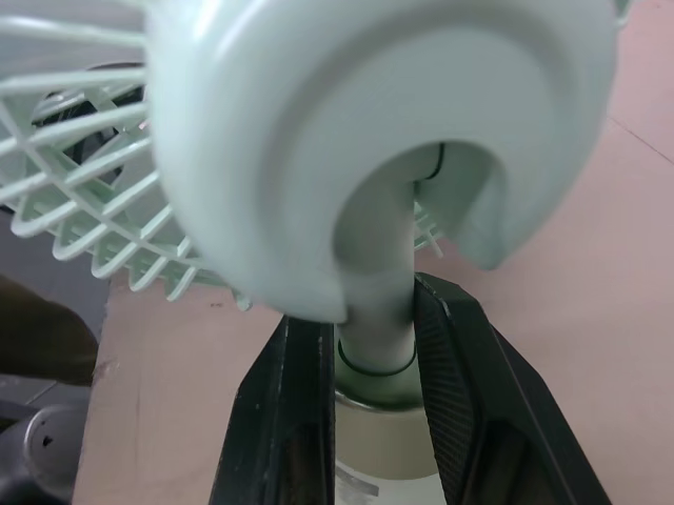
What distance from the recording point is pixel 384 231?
0.071 metres

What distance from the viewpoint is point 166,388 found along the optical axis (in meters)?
0.220

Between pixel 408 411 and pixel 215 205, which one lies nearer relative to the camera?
pixel 215 205

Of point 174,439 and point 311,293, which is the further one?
point 174,439

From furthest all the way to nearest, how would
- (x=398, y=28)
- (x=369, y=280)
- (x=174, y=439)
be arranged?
(x=174, y=439) > (x=369, y=280) > (x=398, y=28)

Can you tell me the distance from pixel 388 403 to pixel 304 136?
0.067 metres

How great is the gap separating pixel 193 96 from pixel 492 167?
0.136 feet

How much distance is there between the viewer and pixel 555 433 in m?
0.058

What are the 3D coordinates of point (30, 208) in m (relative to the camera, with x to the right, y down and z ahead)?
(-0.053, -0.008, 0.071)

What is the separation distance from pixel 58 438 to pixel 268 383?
1.216 feet

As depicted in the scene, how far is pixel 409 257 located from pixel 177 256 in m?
0.044

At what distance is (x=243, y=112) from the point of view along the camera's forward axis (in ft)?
0.165

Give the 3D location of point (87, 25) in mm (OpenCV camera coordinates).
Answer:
(-39, -36, 64)

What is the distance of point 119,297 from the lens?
26.8 centimetres

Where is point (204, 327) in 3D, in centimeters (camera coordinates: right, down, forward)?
(-7.7, 4.2, 24.1)

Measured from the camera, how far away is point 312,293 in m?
0.064

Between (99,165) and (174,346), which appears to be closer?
(99,165)

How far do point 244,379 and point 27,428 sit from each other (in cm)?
37.4

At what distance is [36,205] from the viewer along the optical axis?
0.071 meters

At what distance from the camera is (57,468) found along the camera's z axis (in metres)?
0.322

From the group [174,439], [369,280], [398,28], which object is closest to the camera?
[398,28]

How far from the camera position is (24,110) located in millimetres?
65

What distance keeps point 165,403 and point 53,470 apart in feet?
0.629
